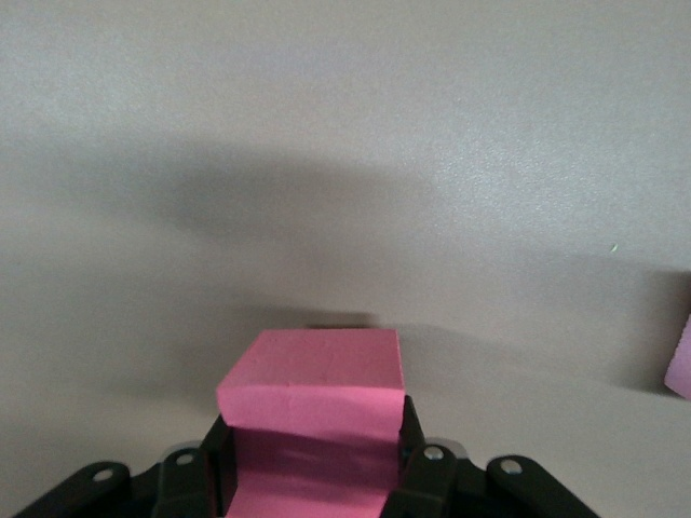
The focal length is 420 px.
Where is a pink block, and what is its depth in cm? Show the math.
Position in the image: (310, 399)
Endpoints: (227, 423), (401, 423)
Span in pixels = 401 - 227 = 174 px
Real span ≈ 5.5 cm
Depth = focal length × real span / span in pixels = 420 × 5.5 / 174 = 13.3 cm
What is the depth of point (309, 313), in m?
0.21
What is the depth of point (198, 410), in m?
0.22
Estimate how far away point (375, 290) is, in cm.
20.3
